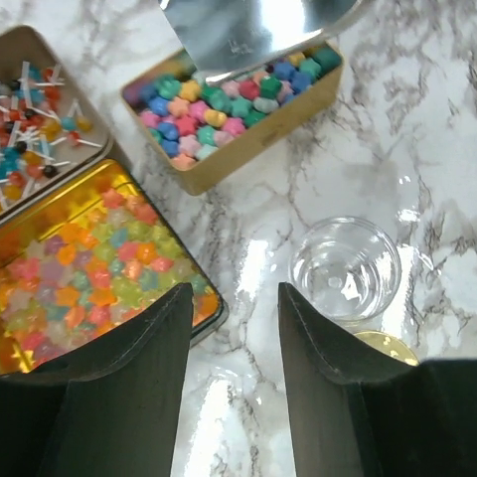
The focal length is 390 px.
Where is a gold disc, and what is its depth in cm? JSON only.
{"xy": [392, 345], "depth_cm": 31.6}
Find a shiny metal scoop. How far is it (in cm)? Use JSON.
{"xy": [231, 37], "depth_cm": 23.8}
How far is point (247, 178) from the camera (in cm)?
38.2
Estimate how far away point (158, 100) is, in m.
0.40
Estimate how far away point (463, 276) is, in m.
0.34
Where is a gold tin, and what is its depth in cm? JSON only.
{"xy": [238, 153], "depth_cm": 36.1}
